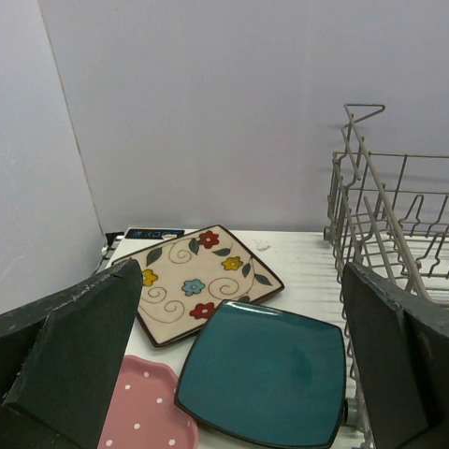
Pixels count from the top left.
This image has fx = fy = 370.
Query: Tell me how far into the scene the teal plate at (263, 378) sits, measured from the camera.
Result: Looks like 42.8 cm.
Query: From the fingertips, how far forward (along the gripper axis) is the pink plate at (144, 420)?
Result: 0.6 cm more.
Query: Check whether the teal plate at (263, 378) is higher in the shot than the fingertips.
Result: No.
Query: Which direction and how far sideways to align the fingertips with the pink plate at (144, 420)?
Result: 11.2 cm left.
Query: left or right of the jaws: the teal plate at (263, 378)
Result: From what I can see, right.
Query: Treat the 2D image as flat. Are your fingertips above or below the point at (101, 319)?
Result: In the 2D image, the fingertips are above the point at (101, 319).
